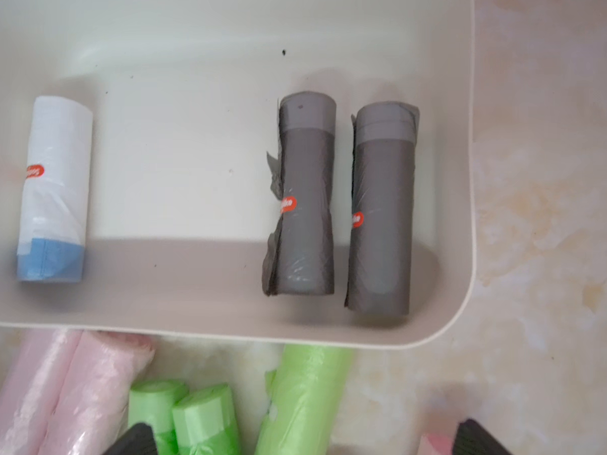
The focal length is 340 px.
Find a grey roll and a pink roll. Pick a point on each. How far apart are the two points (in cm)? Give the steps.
Grey roll: pixel (384, 122), depth ≈ 25.3 cm
Pink roll: pixel (11, 440), depth ≈ 26.3 cm
Gap in the image plane ≈ 36.5 cm
Depth gap = 26.3 - 25.3 = 1.0 cm
Total distance = √(gap in the image plane² + depth gap²) = √(36.5² + 1.0²) = 36.5 cm
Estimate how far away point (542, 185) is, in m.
0.28
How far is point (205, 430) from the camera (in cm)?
25.0
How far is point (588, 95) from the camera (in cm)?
28.2
